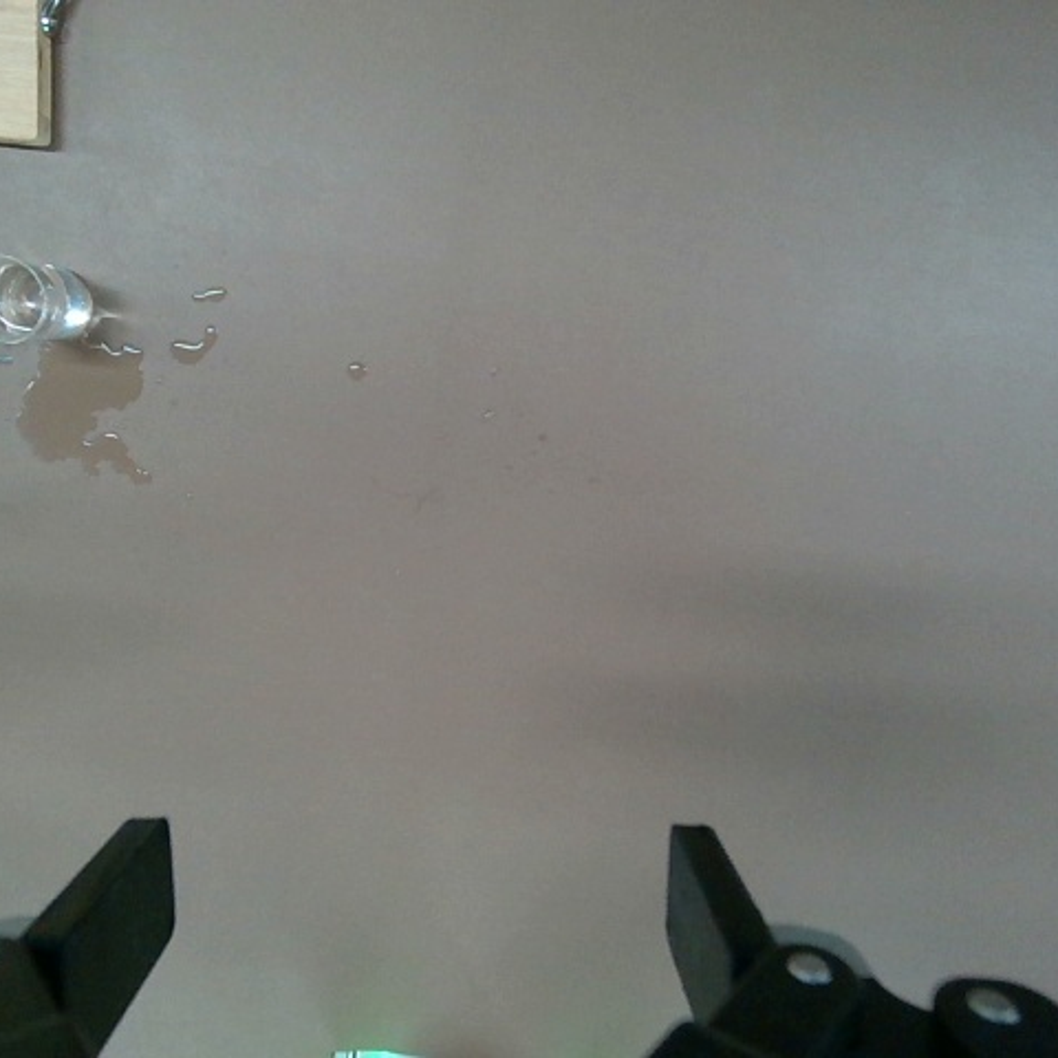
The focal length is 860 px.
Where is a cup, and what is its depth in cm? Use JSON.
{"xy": [16, 298], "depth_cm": 53.5}
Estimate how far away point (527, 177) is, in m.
0.514
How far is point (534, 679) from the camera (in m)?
0.584
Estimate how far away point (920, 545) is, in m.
0.559
